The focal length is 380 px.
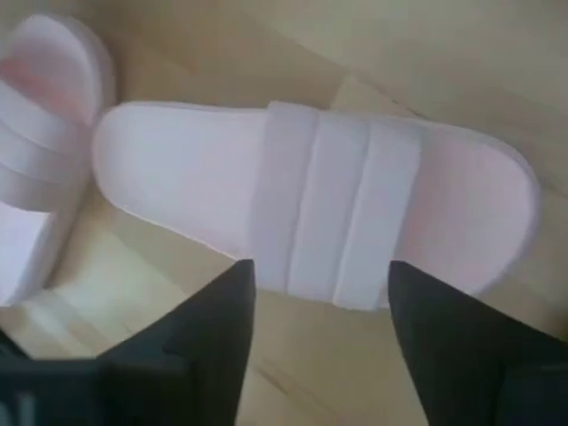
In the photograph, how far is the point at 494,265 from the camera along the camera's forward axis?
177mm

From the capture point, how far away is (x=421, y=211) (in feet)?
0.586

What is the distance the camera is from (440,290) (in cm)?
8.1

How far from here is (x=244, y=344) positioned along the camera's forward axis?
0.084 meters

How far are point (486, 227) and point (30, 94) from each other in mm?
290

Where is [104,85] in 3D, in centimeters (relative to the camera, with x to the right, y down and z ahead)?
(-12.6, -9.0, 27.2)

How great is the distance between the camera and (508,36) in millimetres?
174

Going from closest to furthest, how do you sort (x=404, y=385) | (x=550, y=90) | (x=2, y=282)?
(x=550, y=90)
(x=404, y=385)
(x=2, y=282)

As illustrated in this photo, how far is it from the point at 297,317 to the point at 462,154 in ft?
0.466

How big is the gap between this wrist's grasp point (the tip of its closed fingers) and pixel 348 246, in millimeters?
50

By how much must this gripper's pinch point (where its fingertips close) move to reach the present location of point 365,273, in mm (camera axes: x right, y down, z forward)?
(19, 7, 49)

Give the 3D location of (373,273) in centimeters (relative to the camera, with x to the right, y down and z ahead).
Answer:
(3.7, 2.5, 15.7)

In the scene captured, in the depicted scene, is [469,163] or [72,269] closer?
[469,163]

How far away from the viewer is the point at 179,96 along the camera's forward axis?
257mm

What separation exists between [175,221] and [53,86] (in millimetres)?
136

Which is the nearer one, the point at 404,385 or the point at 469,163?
the point at 469,163

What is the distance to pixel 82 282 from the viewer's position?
1.083 feet

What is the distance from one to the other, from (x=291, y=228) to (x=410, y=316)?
3.10 inches

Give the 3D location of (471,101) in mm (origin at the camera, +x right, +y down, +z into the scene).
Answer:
(93, -55, 186)

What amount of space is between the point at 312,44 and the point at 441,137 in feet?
0.301

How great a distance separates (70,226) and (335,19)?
0.260 m

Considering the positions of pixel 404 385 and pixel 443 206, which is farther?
pixel 404 385

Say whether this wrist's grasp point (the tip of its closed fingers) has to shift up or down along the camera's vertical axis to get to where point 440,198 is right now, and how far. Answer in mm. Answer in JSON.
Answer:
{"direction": "up", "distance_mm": 25}

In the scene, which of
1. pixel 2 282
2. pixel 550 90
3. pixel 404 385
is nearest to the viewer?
pixel 550 90

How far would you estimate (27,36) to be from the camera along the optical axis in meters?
0.270

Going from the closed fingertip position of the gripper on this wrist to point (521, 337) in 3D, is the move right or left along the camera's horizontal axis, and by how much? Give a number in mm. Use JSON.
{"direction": "right", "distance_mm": 25}

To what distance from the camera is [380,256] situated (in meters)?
0.155
